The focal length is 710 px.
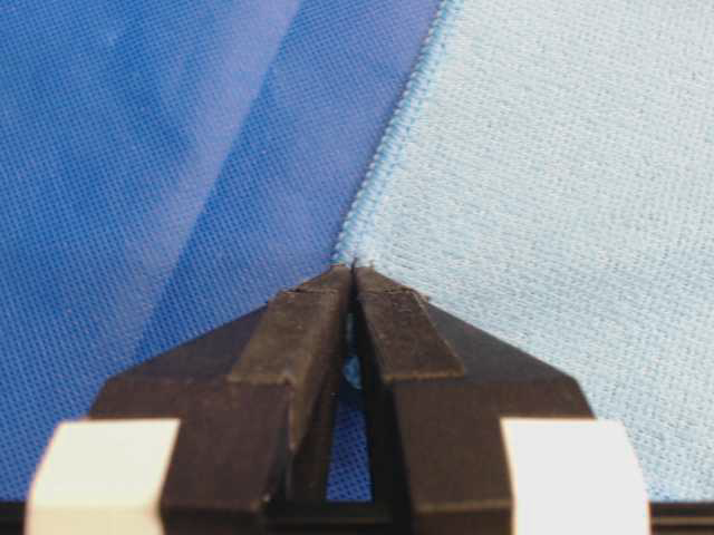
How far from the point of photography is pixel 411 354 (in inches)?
3.47

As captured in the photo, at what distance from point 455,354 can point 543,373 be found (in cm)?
1.1

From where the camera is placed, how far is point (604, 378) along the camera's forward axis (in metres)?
0.151

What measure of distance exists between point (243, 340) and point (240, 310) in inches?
2.25

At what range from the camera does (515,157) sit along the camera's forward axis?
6.46 inches

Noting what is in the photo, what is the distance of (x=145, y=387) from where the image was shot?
77 millimetres

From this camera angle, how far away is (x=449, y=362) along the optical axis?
3.31 inches

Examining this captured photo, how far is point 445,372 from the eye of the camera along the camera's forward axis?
0.081 meters

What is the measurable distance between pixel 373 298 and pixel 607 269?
66 millimetres

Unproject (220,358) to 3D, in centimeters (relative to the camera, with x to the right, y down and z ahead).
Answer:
(-1.5, 1.2, 8.7)

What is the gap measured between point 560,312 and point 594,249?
0.017 m

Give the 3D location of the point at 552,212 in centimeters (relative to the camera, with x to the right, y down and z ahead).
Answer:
(4.7, -1.1, 16.1)

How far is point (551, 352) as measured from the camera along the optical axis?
6.07 inches

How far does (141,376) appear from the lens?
0.079 m

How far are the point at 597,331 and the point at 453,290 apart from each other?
3.2cm

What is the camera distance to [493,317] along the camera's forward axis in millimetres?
156

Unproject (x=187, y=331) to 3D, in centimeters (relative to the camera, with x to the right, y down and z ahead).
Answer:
(-3.3, 1.5, 15.0)

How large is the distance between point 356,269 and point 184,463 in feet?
0.266
